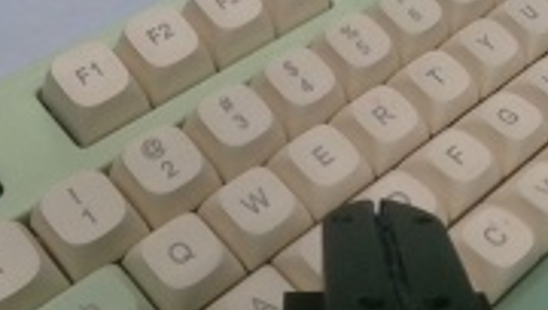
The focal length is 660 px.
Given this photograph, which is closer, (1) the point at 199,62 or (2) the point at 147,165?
(2) the point at 147,165

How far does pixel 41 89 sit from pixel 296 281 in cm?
7.6

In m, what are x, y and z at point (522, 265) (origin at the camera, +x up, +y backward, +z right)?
(-0.023, -0.132, 0.051)

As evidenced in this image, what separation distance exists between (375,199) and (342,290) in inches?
2.52

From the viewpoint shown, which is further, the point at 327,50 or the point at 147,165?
the point at 327,50

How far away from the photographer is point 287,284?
4.99 inches

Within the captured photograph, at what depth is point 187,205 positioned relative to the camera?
0.453 ft

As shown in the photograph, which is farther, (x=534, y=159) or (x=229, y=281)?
(x=534, y=159)

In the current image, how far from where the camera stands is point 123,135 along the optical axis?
0.492ft

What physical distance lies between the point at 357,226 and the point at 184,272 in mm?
48

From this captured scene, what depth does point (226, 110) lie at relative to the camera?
0.482 ft

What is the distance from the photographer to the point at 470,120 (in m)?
0.16

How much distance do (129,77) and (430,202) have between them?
0.234ft

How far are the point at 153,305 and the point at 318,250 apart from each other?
3.4cm

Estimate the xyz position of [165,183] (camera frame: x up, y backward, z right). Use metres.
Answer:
(-0.006, -0.136, -0.022)

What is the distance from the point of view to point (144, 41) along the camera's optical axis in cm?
15.4

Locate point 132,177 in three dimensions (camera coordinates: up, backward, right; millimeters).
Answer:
(-5, -136, -29)

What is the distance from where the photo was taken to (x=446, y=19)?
0.567 feet

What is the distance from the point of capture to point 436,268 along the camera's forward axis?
0.08m

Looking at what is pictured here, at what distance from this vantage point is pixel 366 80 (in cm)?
16.0
